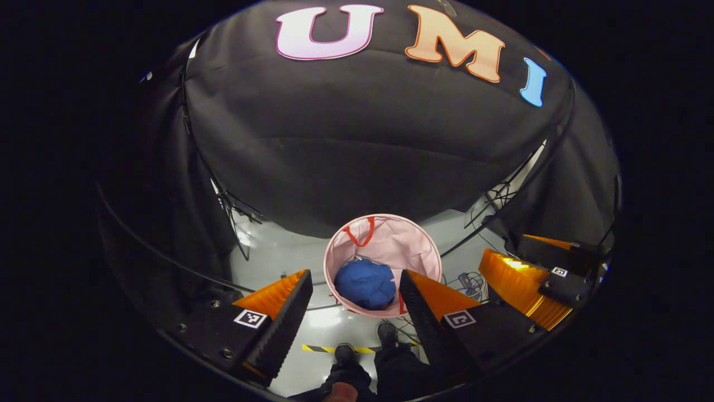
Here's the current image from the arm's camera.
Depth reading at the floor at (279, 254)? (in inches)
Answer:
35.6 inches
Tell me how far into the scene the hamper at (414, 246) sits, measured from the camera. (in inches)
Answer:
23.3 inches
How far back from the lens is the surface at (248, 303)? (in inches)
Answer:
3.2 inches
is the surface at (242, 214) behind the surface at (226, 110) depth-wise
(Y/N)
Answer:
Y
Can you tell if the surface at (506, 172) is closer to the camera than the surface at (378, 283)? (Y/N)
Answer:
Y
